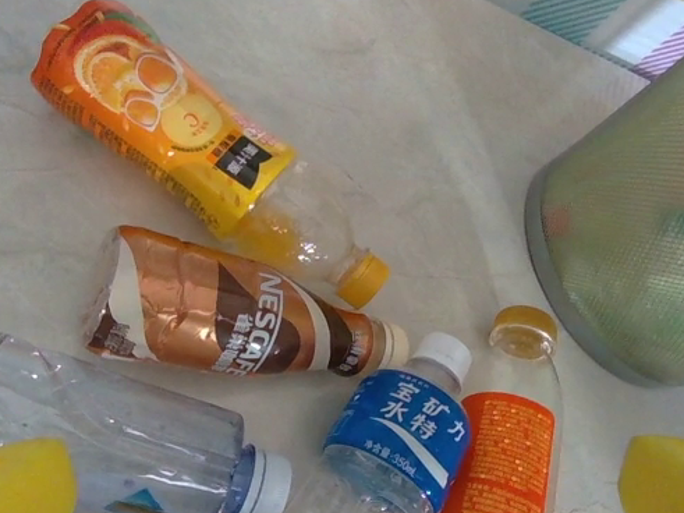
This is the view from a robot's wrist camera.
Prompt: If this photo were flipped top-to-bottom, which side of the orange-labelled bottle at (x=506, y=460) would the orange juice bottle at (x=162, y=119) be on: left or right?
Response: left

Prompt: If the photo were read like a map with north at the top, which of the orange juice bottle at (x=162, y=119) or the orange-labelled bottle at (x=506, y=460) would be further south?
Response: the orange-labelled bottle

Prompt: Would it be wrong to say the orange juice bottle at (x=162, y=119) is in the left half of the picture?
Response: no

